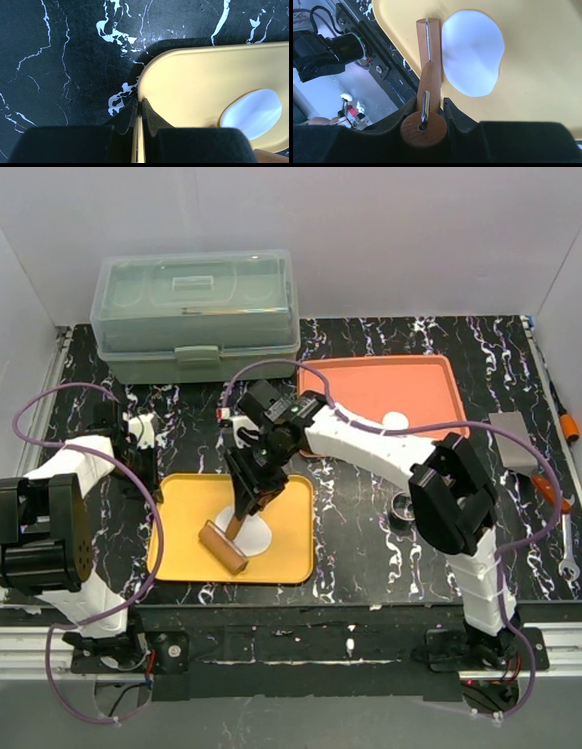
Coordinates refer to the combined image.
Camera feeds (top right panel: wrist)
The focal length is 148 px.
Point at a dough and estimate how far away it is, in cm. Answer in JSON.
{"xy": [472, 56], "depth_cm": 18.9}
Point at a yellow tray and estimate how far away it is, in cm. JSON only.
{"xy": [538, 67], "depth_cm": 15.2}
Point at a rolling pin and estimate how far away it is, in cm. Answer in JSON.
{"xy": [428, 51], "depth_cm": 20.1}
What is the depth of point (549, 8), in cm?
12.5
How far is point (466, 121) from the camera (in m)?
0.081
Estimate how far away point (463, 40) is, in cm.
18.6
